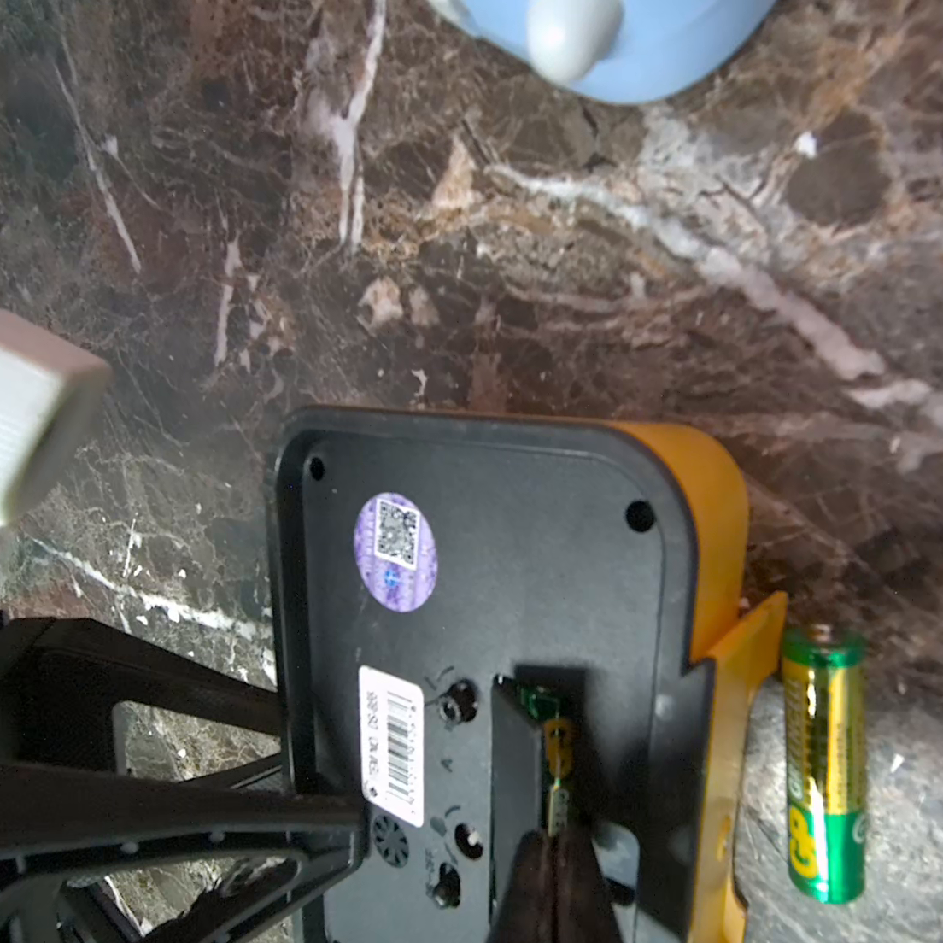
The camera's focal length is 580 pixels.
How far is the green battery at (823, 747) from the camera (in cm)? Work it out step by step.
True size: about 5.0 cm
Opposite edges: (822, 626), (826, 903)
Apparent size = sqrt((826 - 822)^2 + (903 - 626)^2) = 277 px
Distance = focal length * true size / apparent size = 580 * 5.0 / 277 = 10.5 cm
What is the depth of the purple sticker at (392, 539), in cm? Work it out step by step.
True size: about 2.3 cm
Opposite edges: (382, 494), (408, 610)
Apparent size = sqrt((408 - 382)^2 + (610 - 494)^2) = 119 px
Distance = focal length * true size / apparent size = 580 * 2.3 / 119 = 11.2 cm
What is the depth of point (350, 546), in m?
0.126
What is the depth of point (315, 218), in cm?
16.4
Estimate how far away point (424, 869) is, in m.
0.129
